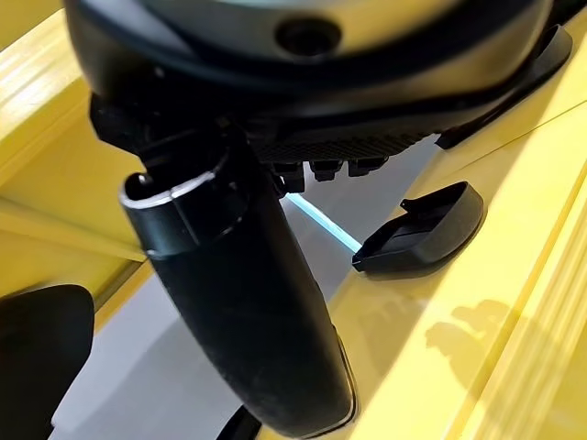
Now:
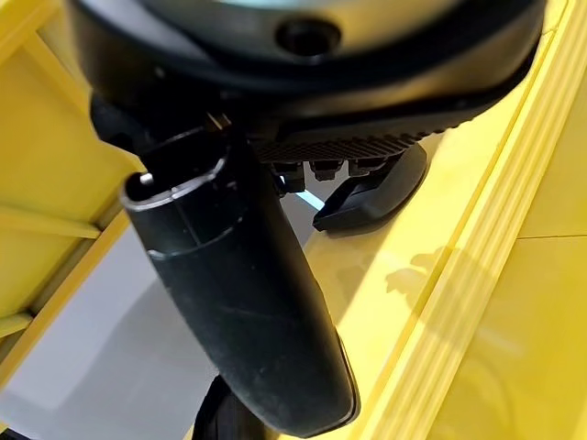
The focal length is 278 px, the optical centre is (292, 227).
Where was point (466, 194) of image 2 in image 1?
[539, 243]
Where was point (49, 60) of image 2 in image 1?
hidden
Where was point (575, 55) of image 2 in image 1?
out of view
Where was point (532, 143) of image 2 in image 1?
out of view
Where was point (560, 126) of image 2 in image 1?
out of view
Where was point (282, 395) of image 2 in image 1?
on the gripper
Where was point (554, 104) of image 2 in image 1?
out of view
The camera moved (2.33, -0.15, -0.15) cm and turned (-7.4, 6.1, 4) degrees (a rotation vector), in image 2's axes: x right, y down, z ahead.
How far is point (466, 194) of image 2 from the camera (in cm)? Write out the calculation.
Match in image 1: (539, 243)
Lens distortion: small
Without the rotation = (539, 243) rotated by (7.4, -6.1, -4) degrees = (491, 192)
Shift in x = 491 - 466 = 25 px
Pixels from centre = 491 - 292 = 199 px
Depth = (focal length * move right - pixels from centre * move ahead) / shift = (278 * 2.33 - 199 * (-0.15)) / 25 = (647.74 - (-29.85)) / 25 = 677.59 / 25 = 27.1 cm
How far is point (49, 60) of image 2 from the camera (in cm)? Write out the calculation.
Match in image 1: hidden, so can't triangulate
Depth by eye ~ 26.5 cm
